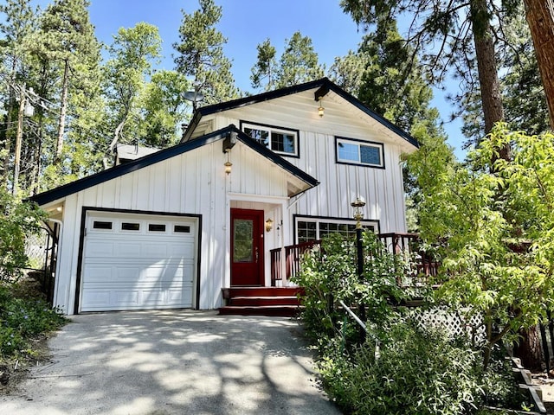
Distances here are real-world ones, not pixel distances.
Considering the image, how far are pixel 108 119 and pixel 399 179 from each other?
2156cm

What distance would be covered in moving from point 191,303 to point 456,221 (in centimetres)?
594

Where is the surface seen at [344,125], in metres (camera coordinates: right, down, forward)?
(2.09, -2.52, 11.26)

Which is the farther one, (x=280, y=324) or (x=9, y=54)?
(x=9, y=54)

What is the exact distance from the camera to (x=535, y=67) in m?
11.4

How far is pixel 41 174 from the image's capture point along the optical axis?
24.1 meters

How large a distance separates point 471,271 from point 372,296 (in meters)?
1.35

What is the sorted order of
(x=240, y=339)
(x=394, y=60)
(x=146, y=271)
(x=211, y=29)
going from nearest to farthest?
(x=240, y=339), (x=146, y=271), (x=394, y=60), (x=211, y=29)

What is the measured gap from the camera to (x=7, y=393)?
10.8 feet

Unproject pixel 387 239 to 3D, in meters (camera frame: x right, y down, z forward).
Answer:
(3.09, 0.91, 10.25)

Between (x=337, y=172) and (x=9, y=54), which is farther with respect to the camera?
(x=9, y=54)

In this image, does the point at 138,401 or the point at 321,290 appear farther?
the point at 321,290

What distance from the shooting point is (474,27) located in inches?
288

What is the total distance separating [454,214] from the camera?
4.16 m

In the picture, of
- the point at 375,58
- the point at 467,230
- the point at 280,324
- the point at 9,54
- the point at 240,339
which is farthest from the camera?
the point at 9,54

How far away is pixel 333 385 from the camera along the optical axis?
384cm

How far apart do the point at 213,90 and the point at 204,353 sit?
76.2ft

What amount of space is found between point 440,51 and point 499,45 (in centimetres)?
142

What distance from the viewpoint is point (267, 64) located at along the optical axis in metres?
26.6

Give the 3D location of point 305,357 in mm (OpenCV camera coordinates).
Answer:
(364, 1942, 4734)

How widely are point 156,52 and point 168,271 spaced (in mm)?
24150

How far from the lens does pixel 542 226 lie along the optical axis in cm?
376

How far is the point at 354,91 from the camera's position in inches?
882
